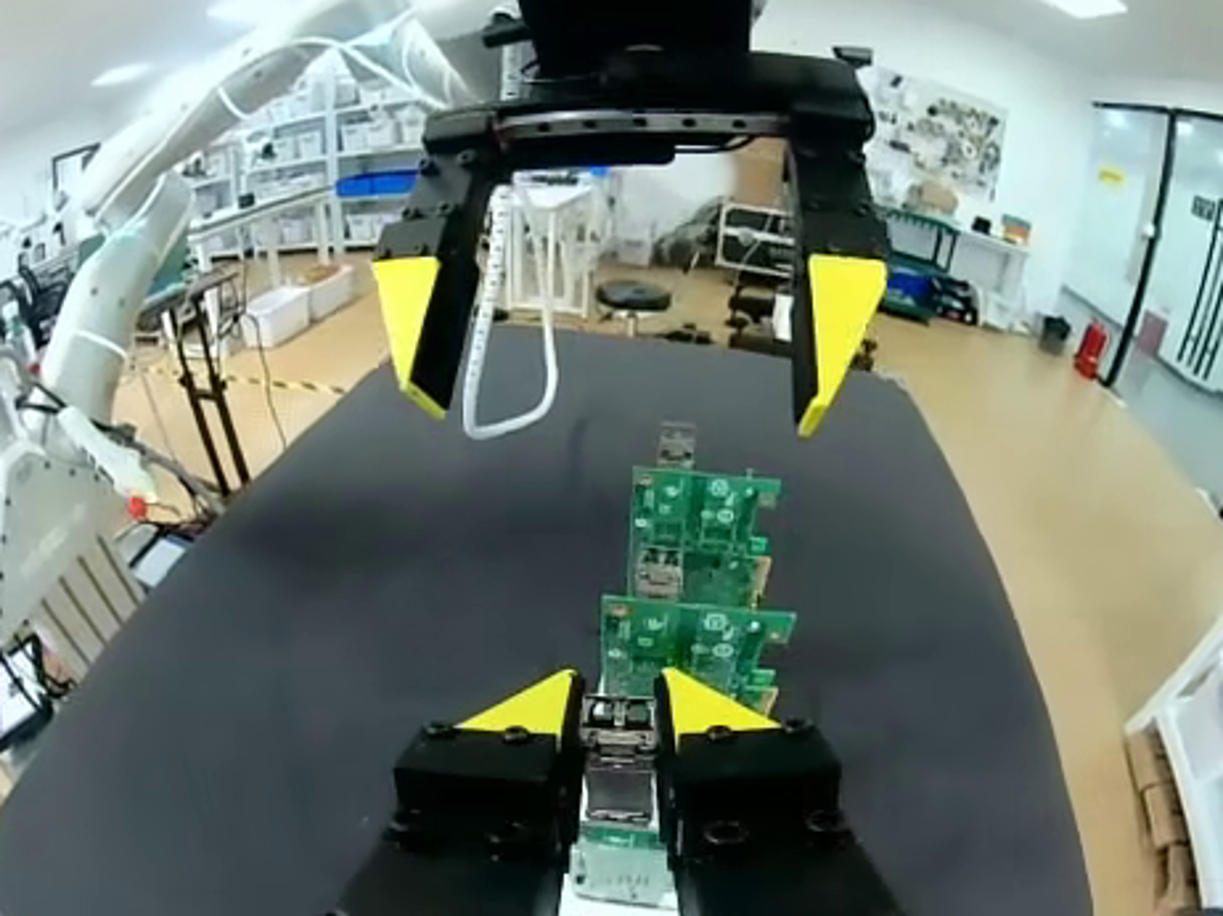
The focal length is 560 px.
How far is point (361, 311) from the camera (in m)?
2.97
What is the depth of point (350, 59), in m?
0.46
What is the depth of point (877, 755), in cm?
28.1
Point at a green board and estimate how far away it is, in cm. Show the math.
Location: (649, 636)
Endpoints: (603, 645), (758, 660)
Size in the image = √((758 - 603)² + (660 - 645)²) = 156 px
Actual size ≈ 5.7 cm
Depth = focal length × actual size / size in the image = 560 × 5.7 / 156 = 20.5 cm
